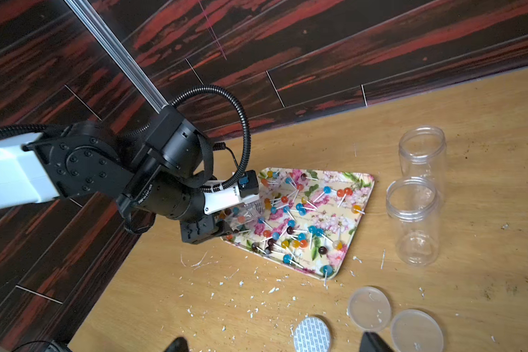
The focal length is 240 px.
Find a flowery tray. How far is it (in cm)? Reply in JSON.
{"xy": [367, 183], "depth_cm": 45.4}
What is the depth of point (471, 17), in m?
0.428
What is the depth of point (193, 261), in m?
0.566
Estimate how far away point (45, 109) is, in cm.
63.7
